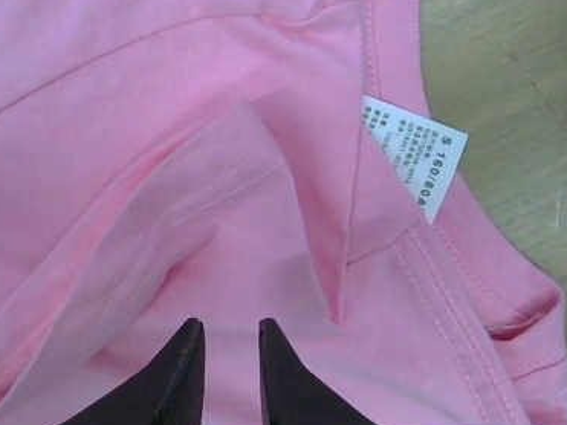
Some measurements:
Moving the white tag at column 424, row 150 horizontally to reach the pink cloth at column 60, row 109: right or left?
Left.
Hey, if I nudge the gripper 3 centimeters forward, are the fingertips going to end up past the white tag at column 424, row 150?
No.
